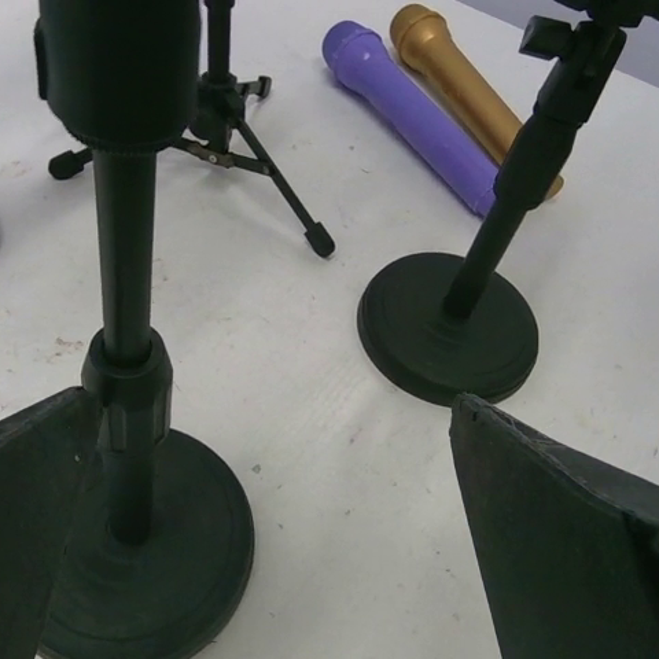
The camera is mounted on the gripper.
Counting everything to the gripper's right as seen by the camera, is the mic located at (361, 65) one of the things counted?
yes

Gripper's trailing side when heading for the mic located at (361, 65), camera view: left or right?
left

